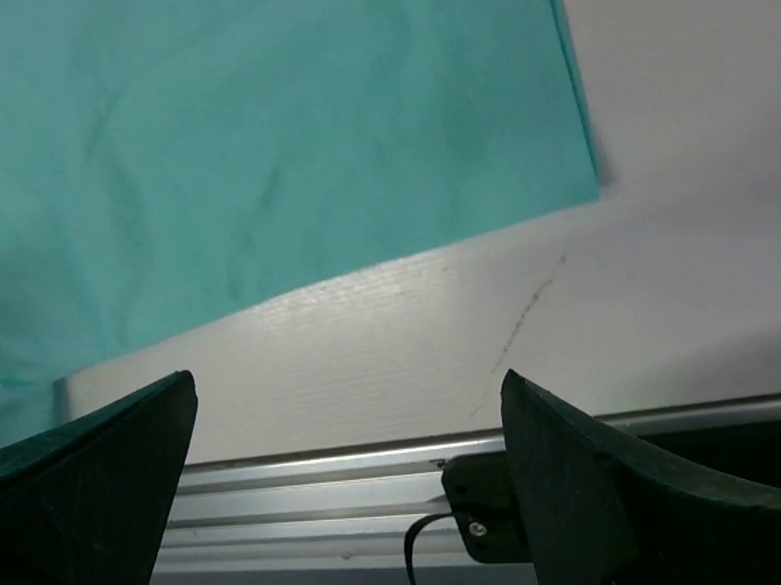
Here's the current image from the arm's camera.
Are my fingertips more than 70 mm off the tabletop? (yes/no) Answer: Yes.
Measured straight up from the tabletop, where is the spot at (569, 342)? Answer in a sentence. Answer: Its height is 0 mm.
